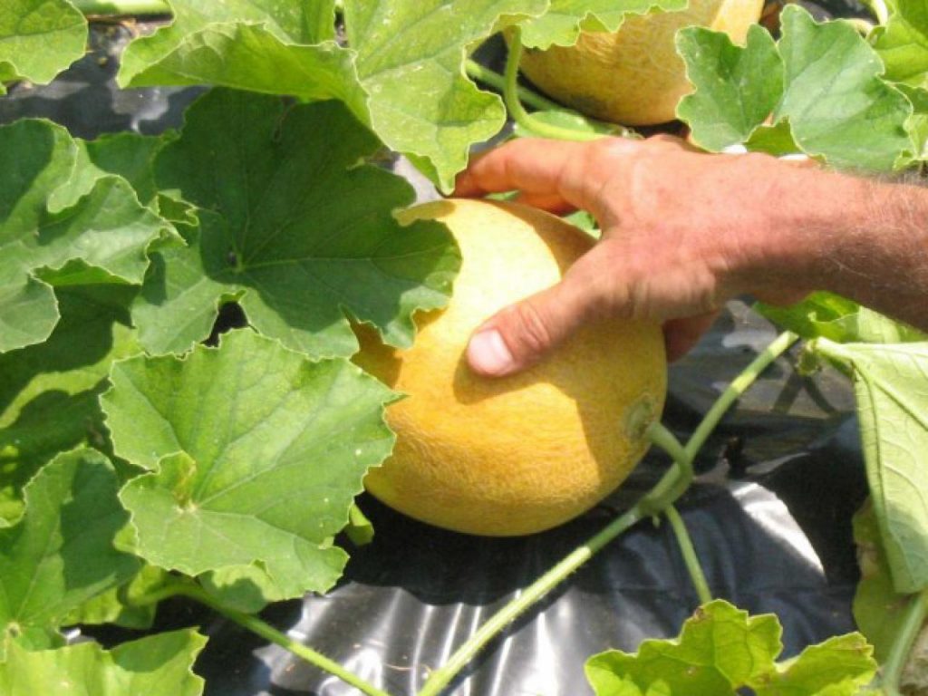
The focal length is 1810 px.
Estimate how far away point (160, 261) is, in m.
0.75
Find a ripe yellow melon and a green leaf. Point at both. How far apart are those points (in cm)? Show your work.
Ripe yellow melon: at (514, 415), depth ≈ 78.1 cm
Green leaf: at (288, 232), depth ≈ 77.6 cm
Gap across the image ≈ 12.5 cm
Depth gap = 78.1 − 77.6 = 0.5 cm
Total distance = √(gap across the image² + depth gap²) = √(12.5² + 0.5²) = 12.5 cm
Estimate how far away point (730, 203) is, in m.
0.77
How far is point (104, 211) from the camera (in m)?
0.72
